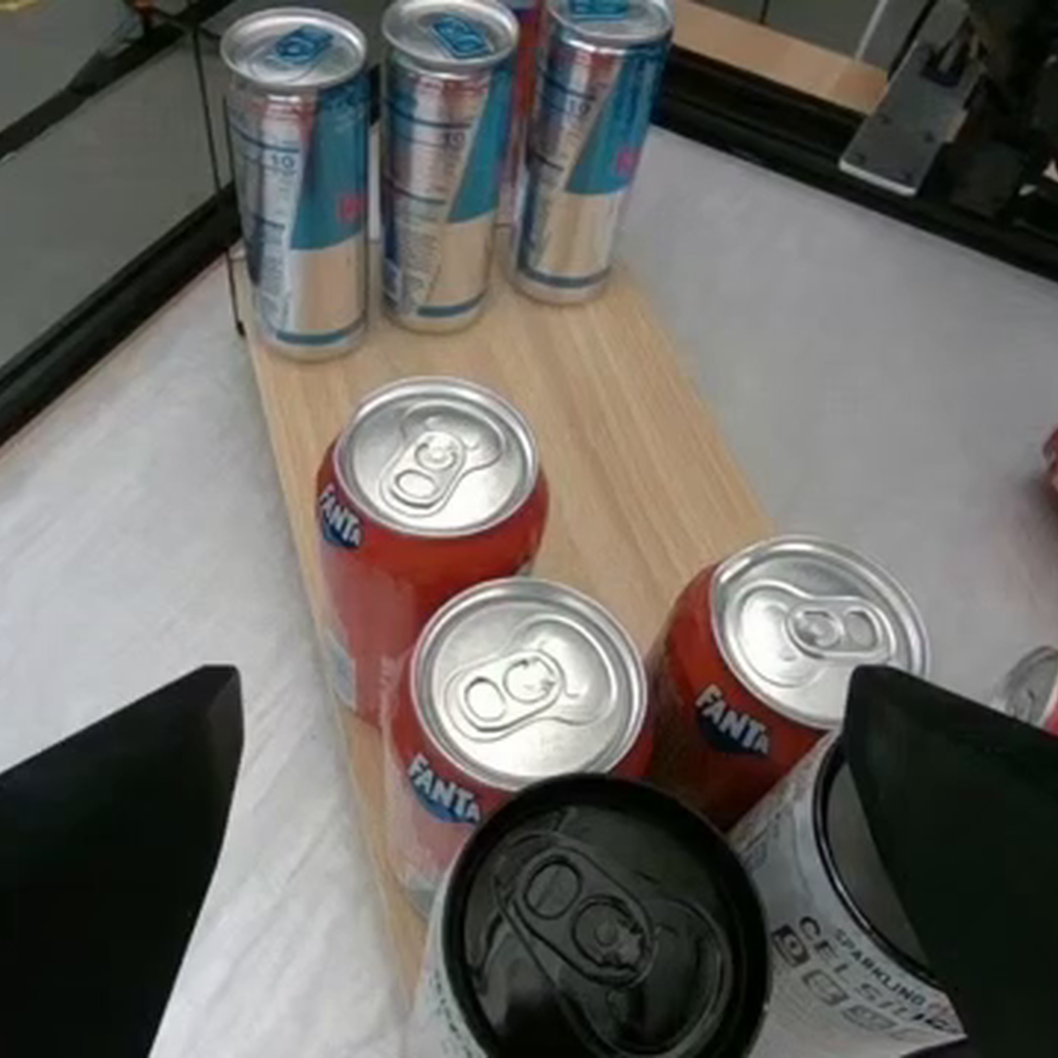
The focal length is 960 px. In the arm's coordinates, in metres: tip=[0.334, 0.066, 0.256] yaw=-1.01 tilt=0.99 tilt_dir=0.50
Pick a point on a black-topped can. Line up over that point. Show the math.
Black-topped can: at (603, 927)
Going straight down, the gripper lands at: (476, 873)
Offset right in the picture ≈ 0.021 m
Offset up in the picture ≈ -0.008 m
Picture right, in the arm's axes = (cos(yaw), sin(yaw)) = (cos(-1.01), sin(-1.01)) = (0.532, -0.847)
Picture up, in the arm's axes = (-sin(yaw), cos(yaw)) = (0.847, 0.532)
Move = offset right * picture right + offset up * picture up = 0.021 * (0.532, -0.847) + (-0.008) * (0.847, 0.532) = (0.004, -0.022) m
Target = tip + move = (0.334, 0.066) + (0.004, -0.022) = (0.338, 0.044) m
Distance to move = sqrt(0.004^2 + (-0.022)^2) = 0.022 m
Lined up before the move (within 0.02 m)? 0.022 >= 0.02, so no
